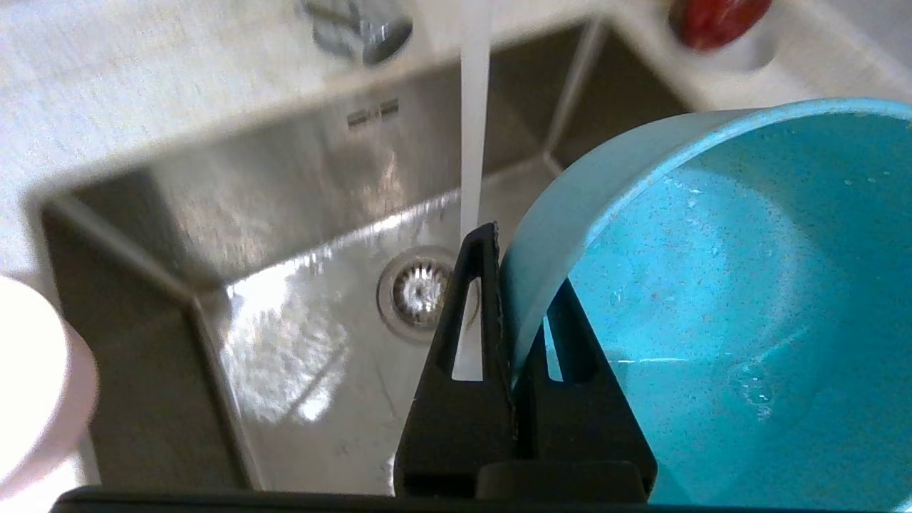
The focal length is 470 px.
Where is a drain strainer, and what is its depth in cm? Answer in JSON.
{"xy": [419, 269], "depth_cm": 54.9}
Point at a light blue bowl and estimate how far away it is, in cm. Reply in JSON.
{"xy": [723, 225], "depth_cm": 14.5}
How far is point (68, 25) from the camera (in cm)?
39.7
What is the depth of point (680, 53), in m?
0.435
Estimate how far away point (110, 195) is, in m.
0.357
